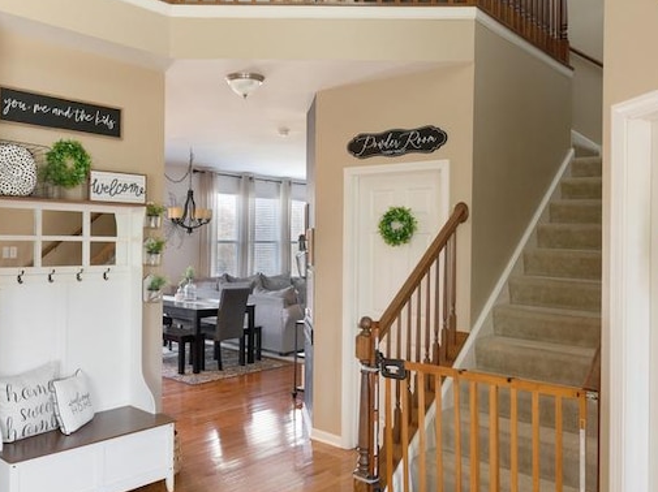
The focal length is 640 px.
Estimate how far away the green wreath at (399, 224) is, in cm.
469.5
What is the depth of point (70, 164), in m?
3.812
